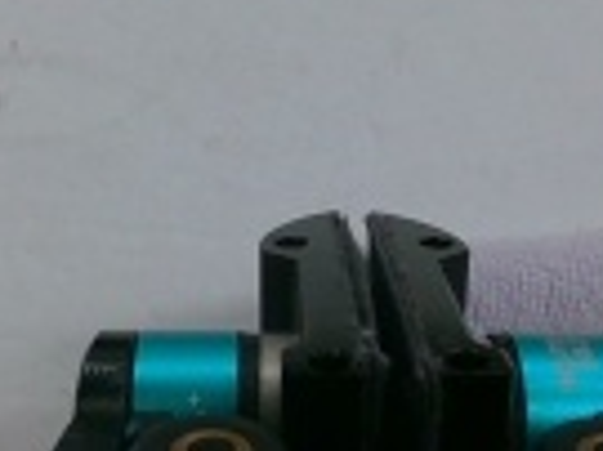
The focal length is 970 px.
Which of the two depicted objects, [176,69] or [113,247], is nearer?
[113,247]

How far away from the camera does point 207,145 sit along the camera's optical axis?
14.6 cm

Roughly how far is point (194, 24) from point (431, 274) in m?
0.08

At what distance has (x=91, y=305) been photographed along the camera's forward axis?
0.13 metres

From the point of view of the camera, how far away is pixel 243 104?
0.15m

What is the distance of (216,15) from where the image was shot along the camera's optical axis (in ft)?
0.54

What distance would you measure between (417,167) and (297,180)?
0.02 metres

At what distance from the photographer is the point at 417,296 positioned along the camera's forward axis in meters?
0.09

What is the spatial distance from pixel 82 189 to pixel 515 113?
0.07 m

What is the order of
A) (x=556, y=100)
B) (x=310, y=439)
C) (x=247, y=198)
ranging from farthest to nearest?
(x=556, y=100), (x=247, y=198), (x=310, y=439)

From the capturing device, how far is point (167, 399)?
83 millimetres

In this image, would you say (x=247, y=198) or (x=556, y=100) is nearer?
(x=247, y=198)

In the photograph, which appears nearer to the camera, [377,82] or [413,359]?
[413,359]

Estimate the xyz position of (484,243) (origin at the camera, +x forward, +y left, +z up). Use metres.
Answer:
(0.131, -0.024, -0.002)

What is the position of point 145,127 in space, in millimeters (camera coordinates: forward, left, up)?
(146, 24, 15)

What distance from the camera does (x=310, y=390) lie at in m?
0.08

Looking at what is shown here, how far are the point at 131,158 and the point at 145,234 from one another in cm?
1.4

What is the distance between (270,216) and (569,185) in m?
0.05

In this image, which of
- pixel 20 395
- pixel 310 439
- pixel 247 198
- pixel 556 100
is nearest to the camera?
pixel 310 439

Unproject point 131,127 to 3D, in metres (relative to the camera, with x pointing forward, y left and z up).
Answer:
(0.146, 0.026, 0.015)

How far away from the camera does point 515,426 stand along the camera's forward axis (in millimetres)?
81

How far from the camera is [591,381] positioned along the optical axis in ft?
0.27

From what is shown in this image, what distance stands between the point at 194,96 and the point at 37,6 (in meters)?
0.03
